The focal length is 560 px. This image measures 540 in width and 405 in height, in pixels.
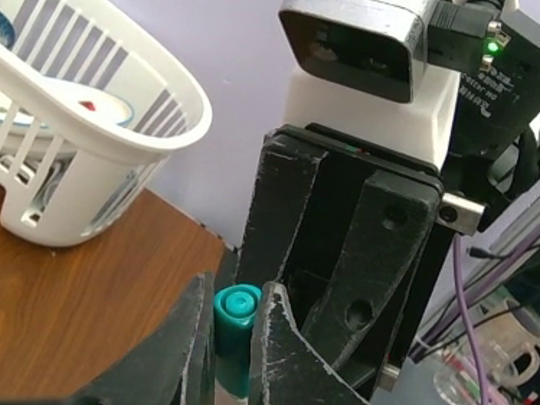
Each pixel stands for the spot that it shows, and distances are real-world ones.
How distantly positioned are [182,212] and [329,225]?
59.0 cm

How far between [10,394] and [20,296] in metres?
0.098

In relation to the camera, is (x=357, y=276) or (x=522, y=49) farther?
(x=522, y=49)

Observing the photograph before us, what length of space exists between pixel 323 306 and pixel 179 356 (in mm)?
91

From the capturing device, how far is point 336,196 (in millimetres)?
191

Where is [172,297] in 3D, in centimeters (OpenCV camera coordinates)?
(-10.7, 10.3, 61.2)

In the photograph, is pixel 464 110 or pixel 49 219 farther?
pixel 49 219

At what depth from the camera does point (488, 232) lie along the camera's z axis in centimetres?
80.2

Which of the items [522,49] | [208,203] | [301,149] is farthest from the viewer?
[208,203]

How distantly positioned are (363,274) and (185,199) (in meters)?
0.681

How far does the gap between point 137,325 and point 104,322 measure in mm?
35

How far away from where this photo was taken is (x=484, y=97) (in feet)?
0.758

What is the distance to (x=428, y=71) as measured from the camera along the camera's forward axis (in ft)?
0.596

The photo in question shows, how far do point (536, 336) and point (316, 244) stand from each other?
0.874 meters

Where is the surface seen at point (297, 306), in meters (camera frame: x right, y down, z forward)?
(0.010, 0.039, 0.210)

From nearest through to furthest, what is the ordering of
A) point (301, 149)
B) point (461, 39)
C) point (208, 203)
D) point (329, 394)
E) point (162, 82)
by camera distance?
1. point (329, 394)
2. point (461, 39)
3. point (301, 149)
4. point (162, 82)
5. point (208, 203)

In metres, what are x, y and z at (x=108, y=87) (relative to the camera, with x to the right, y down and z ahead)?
(-0.214, -0.153, 0.744)

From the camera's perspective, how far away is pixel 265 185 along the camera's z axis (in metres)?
0.188

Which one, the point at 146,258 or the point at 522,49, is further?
the point at 146,258

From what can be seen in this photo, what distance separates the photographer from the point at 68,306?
0.504 m

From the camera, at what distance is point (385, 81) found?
0.573ft

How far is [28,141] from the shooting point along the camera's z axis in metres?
0.468

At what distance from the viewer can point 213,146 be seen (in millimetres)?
800
